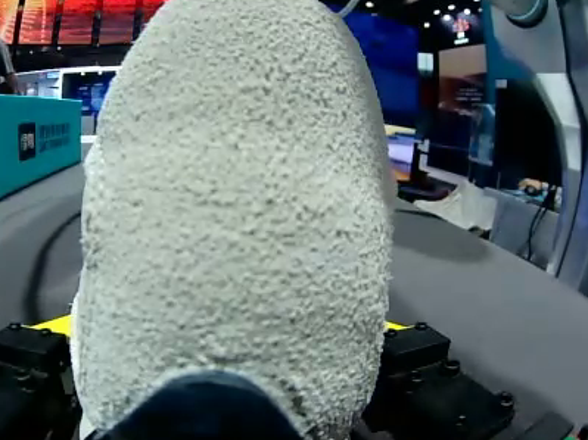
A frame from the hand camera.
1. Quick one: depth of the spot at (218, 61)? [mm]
Roughly 47 millimetres.
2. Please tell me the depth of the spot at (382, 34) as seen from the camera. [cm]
Roughly 247 centimetres.
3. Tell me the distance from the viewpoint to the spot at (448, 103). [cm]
Roughly 435 centimetres.
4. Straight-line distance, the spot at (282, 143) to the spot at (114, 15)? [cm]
Roughly 590 centimetres.
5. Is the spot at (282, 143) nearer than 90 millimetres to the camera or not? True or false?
True.
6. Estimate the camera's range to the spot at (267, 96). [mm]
Roughly 50 millimetres.
